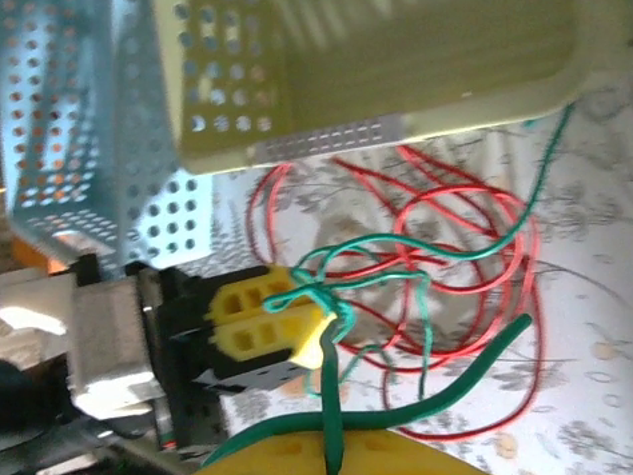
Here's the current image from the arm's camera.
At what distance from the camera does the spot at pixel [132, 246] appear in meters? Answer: 0.351 meters.
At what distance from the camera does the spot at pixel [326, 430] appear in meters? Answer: 0.080 meters.
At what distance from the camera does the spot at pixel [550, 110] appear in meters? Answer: 0.150 meters.
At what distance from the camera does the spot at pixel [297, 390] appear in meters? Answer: 0.369 meters.
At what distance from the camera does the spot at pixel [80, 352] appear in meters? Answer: 0.184 meters.
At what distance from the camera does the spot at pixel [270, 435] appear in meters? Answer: 0.083 meters.
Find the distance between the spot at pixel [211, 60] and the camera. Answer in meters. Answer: 0.292 meters.
